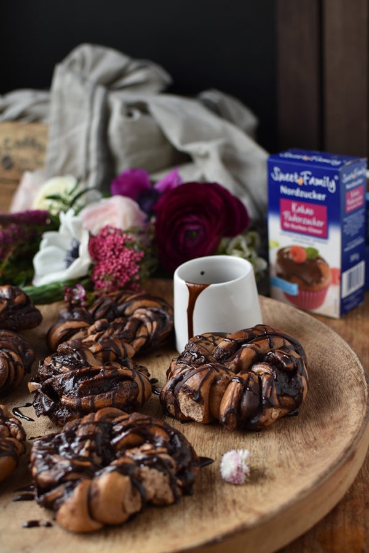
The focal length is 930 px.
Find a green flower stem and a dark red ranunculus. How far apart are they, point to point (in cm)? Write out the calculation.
Green flower stem: at (52, 290), depth ~ 76.7 cm
Dark red ranunculus: at (195, 222), depth ~ 76.6 cm
Offset across the image ~ 13.1 cm
Depth offset = 76.7 - 76.6 = 0.1 cm
Distance = sqrt(offset across the image**2 + depth offset**2) = sqrt(13.1**2 + 0.1**2) = 13.1 cm
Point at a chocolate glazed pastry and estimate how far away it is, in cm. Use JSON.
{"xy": [111, 468], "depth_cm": 52.4}
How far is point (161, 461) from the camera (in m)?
0.533
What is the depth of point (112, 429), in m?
0.555
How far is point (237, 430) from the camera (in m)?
0.587
